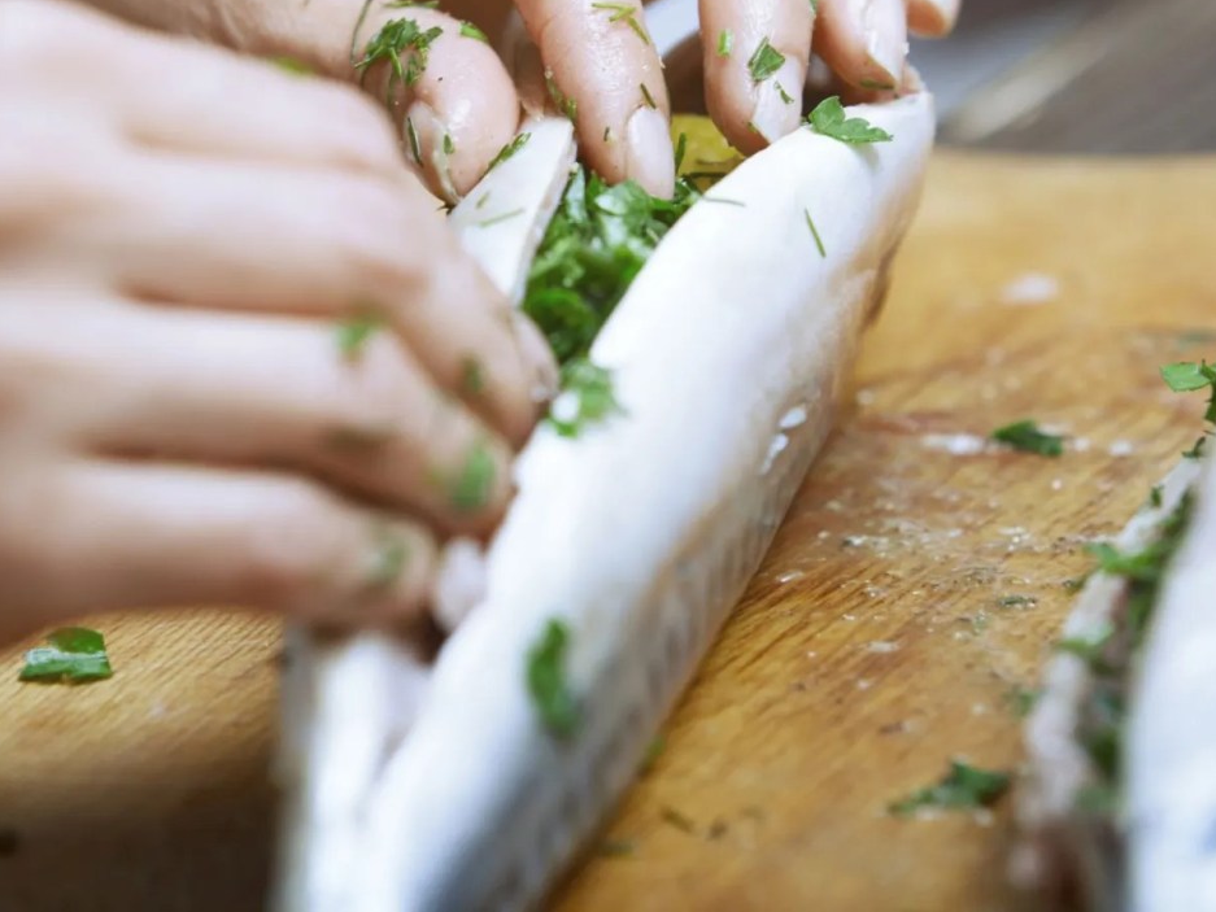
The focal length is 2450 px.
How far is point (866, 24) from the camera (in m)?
0.445
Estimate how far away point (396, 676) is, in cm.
32.3
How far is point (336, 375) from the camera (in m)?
0.299
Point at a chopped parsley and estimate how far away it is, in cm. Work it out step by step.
Location: (957, 792)
Edges: (889, 808), (1011, 779)
Size in the image = √((1011 - 889)² + (808 - 779)²) = 125 px
Actual size ≈ 1.8 cm
Depth = focal length × actual size / size in the image = 2450 × 1.8 / 125 = 35.3 cm
